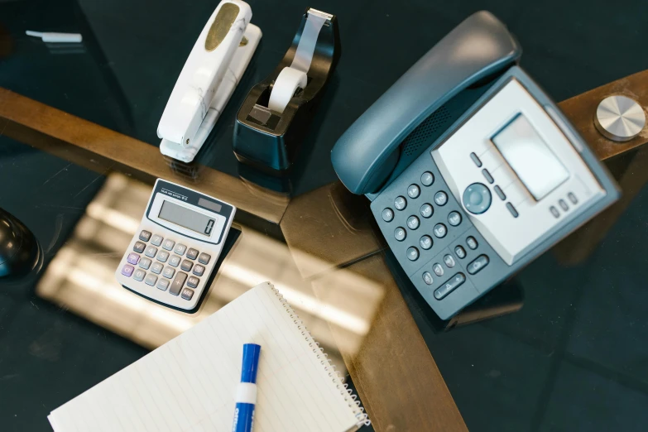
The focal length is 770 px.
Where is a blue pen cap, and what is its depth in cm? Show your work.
Location: (250, 362)
Endpoints: (248, 381), (252, 343)
Span in the image = √((252 - 248)² + (381 - 343)²) = 38 px
Physical span ≈ 3.2 cm
Depth = focal length × physical span / span in the image = 770 × 3.2 / 38 = 64.8 cm
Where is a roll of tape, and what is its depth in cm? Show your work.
Location: (285, 88)
Endpoints: (271, 109), (299, 70)
Span in the image = √((299 - 271)² + (109 - 70)²) = 48 px
Physical span ≈ 4.3 cm
Depth = focal length × physical span / span in the image = 770 × 4.3 / 48 = 69.0 cm
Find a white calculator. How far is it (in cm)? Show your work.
Location: (176, 245)
Endpoints: (150, 298), (201, 194)
Span in the image = √((201 - 150)² + (298 - 194)²) = 116 px
Physical span ≈ 10.5 cm
Depth = focal length × physical span / span in the image = 770 × 10.5 / 116 = 69.7 cm
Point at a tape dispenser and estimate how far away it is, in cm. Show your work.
Location: (288, 95)
Endpoints: (252, 165), (331, 16)
Span in the image = √((331 - 252)² + (165 - 16)²) = 169 px
Physical span ≈ 15.7 cm
Depth = focal length × physical span / span in the image = 770 × 15.7 / 169 = 71.5 cm
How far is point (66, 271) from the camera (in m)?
0.72
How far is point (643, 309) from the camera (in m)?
0.70
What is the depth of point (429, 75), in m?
0.64
